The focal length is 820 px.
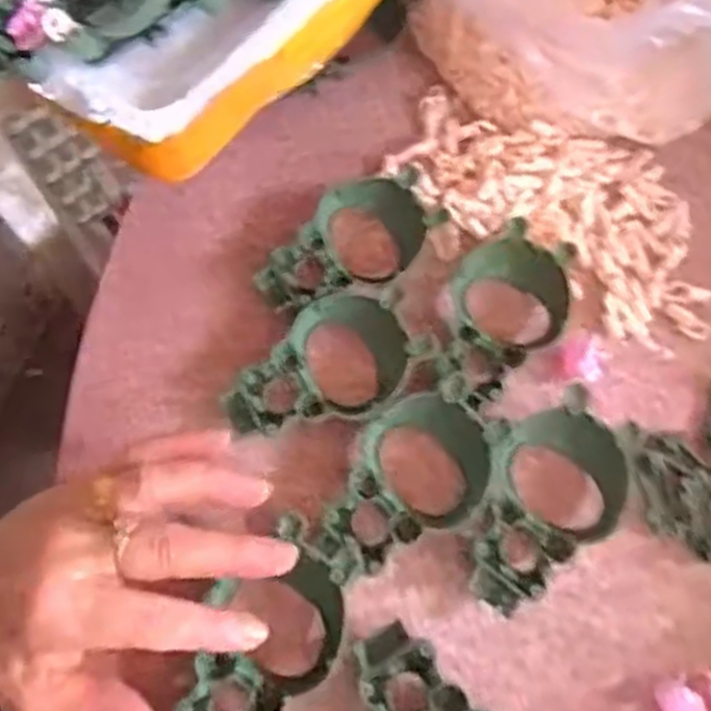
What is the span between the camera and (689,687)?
1.301ft

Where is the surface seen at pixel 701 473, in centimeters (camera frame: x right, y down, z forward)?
(16.5, 5.2, 41.4)

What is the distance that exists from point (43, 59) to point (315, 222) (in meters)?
0.171

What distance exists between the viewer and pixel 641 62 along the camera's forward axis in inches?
16.37

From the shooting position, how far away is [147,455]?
380 mm

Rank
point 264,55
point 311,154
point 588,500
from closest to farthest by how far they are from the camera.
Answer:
1. point 264,55
2. point 588,500
3. point 311,154

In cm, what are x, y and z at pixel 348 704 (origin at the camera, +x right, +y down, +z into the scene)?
(-0.3, 14.4, 40.0)

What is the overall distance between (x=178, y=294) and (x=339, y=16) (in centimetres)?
17.7

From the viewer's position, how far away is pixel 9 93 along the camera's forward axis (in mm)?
363

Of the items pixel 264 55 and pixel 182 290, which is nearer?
pixel 264 55

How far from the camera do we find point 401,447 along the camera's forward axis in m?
0.424

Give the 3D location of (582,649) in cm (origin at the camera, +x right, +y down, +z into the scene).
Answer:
(10.2, 12.6, 40.8)

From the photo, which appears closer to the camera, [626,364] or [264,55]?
[264,55]

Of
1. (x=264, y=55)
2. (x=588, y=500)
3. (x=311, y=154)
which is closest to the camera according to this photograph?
(x=264, y=55)

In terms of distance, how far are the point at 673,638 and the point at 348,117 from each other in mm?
311

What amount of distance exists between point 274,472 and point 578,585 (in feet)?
0.496

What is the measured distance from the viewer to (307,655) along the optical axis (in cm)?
40.6

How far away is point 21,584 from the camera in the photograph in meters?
0.361

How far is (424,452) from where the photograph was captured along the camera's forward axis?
1.395 feet

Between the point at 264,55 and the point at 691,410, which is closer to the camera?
the point at 264,55

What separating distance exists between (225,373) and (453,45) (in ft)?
0.743

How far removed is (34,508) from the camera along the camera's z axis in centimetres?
39.0

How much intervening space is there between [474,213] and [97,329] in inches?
8.26
